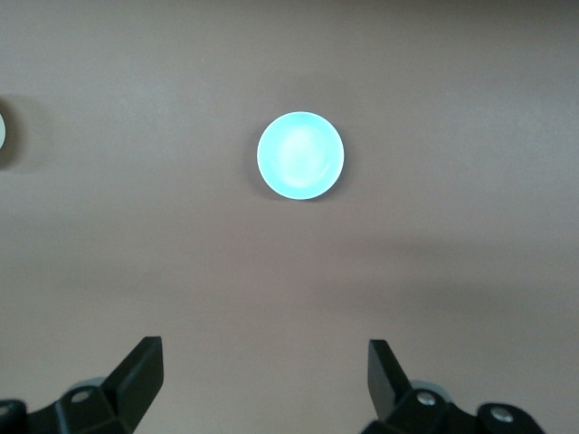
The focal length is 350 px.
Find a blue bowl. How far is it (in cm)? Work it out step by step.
Position in the image: (300, 154)
Edges: (300, 111), (300, 200)
Size in the image = 200 − 111 = 89 px
Real size ≈ 12.6 cm
Distance from the camera = focal length × real size ÷ size in the image = 350 × 12.6 ÷ 89 = 49.6 cm
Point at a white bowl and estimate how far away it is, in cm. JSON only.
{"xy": [3, 136], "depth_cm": 52.6}
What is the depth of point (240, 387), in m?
0.596
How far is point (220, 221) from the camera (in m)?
0.550
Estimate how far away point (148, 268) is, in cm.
56.5
